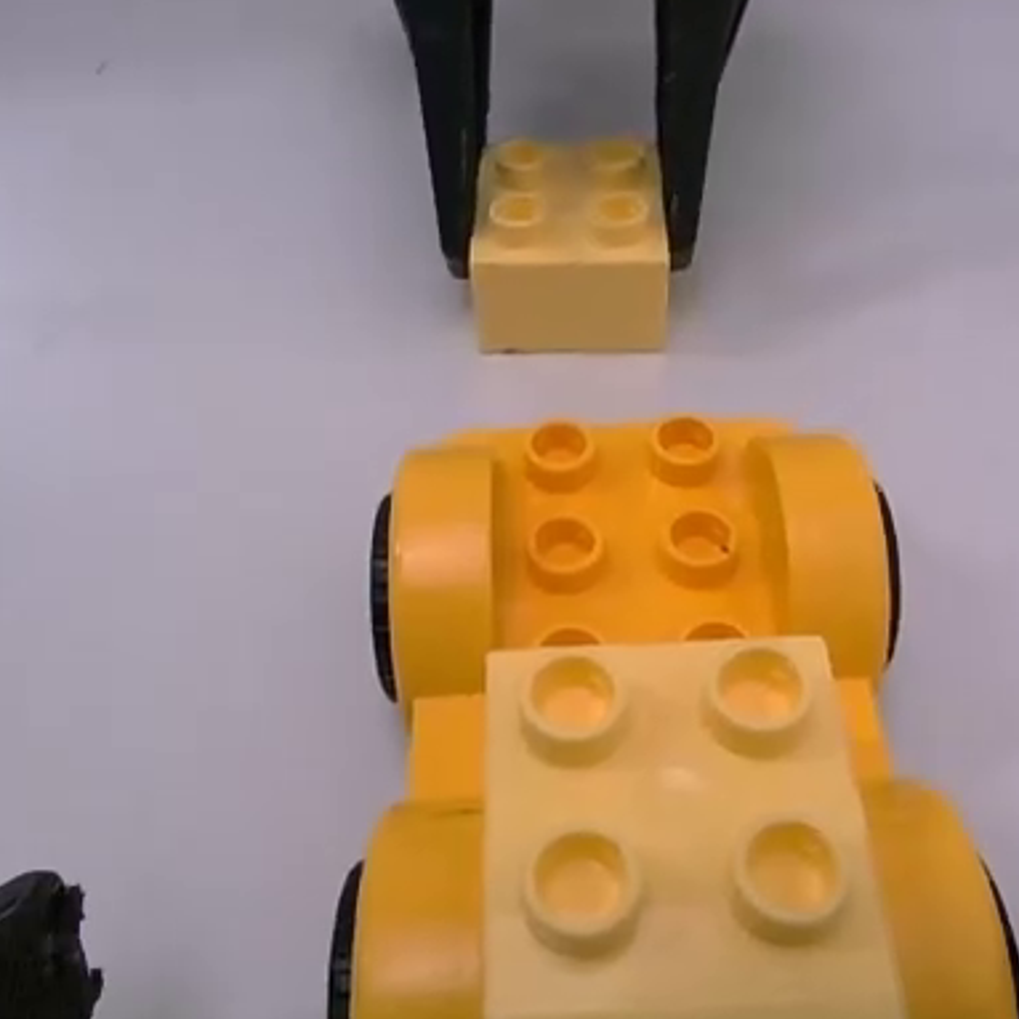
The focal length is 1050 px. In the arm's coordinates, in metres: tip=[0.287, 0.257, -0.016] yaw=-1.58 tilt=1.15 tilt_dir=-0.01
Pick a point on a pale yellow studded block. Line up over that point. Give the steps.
Pale yellow studded block: pixel (661, 788)
Where the gripper would land: (591, 929)
Error right in the image ≈ 0.006 m
Error up in the image ≈ 0.007 m
Image right, in the arm's axes = (cos(yaw), sin(yaw)) = (cos(-1.58), sin(-1.58)) = (-0.009, -1.000)
Image up, in the arm's axes = (-sin(yaw), cos(yaw)) = (1.000, -0.009)
Move = error right * image right + error up * image up = 0.006 * (-0.009, -1.000) + 0.007 * (1.000, -0.009) = (0.007, -0.006) m
Goal = tip + move = (0.287, 0.257) + (0.007, -0.006) = (0.294, 0.251) m
Distance to move = sqrt(0.007^2 + (-0.006)^2) = 0.009 m
Lined up before moving (within 0.02 m)? 0.009 < 0.02, so yes
